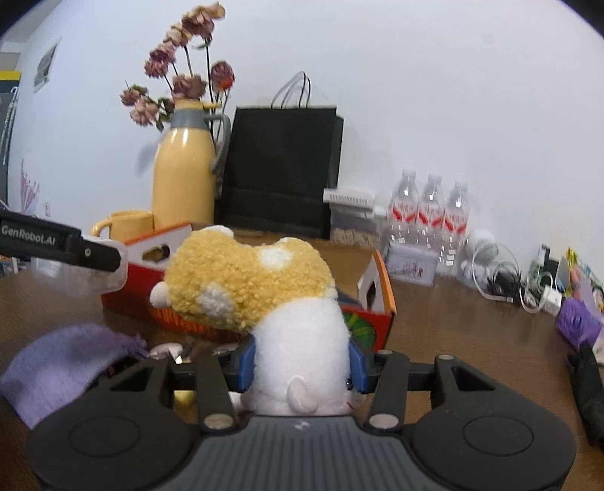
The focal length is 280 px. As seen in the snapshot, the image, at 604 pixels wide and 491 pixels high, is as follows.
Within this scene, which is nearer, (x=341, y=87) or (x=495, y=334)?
(x=495, y=334)

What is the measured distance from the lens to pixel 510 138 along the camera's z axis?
1.585ft

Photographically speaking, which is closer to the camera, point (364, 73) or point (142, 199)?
point (364, 73)

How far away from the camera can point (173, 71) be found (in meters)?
0.667

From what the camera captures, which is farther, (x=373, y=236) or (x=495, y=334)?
(x=373, y=236)

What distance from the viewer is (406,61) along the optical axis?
1.662ft

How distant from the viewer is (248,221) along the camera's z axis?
2.040 feet

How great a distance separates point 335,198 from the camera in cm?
50.7

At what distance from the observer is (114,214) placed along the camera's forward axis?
0.473 meters

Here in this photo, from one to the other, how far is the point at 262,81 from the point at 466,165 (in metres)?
0.563

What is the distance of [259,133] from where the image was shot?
0.568 metres

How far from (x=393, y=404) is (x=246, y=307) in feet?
0.260

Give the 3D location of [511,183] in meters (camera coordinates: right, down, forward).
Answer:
(0.510, -0.215, 0.517)

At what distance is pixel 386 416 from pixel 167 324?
26.2 cm

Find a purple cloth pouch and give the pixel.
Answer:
(60, 362)

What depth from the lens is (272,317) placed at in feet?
0.395

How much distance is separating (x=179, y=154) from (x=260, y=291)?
0.474 metres

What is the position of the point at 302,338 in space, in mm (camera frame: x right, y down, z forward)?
(0, 27, 111)
